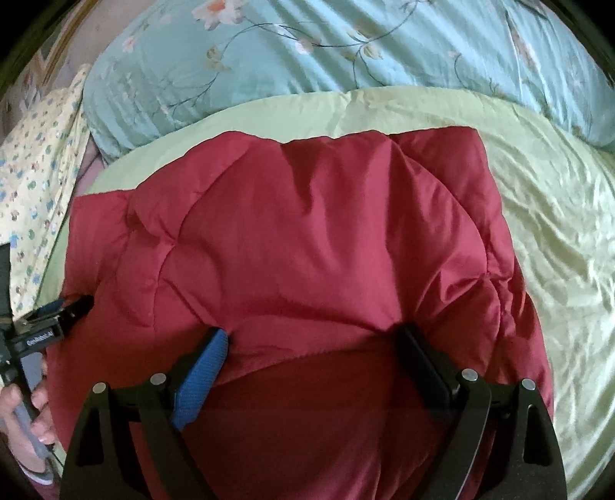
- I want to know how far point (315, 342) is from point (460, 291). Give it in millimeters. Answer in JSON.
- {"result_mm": 74}
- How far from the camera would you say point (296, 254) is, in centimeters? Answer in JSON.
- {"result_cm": 10.4}
